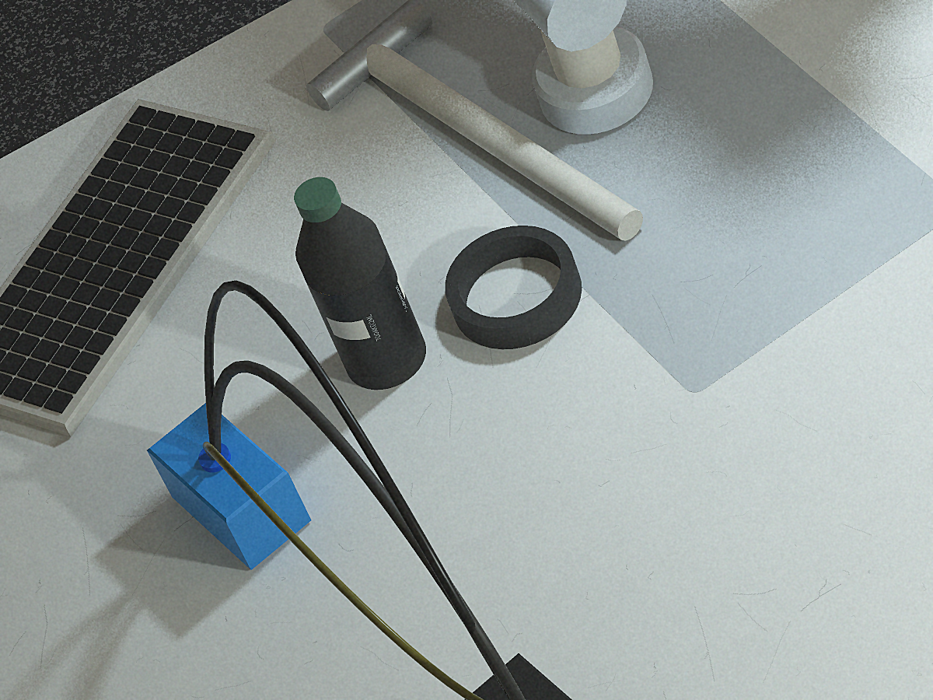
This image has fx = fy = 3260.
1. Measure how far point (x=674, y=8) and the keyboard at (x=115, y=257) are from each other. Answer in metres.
As the crow flies, point (x=674, y=8) to the keyboard at (x=115, y=257) is 0.47 metres.
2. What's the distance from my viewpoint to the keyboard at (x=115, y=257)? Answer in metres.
The keyboard at (x=115, y=257) lies at roughly 2.47 metres from the camera.
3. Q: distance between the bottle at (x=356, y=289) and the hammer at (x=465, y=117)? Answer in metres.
As the crow flies, the bottle at (x=356, y=289) to the hammer at (x=465, y=117) is 0.25 metres.
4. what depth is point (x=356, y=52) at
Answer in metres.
Point (x=356, y=52) sits 2.53 metres from the camera.
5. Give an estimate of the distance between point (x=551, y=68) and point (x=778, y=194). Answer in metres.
The real-world distance between point (x=551, y=68) and point (x=778, y=194) is approximately 0.21 metres.
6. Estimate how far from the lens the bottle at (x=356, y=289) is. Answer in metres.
The camera is separated from the bottle at (x=356, y=289) by 2.26 metres.
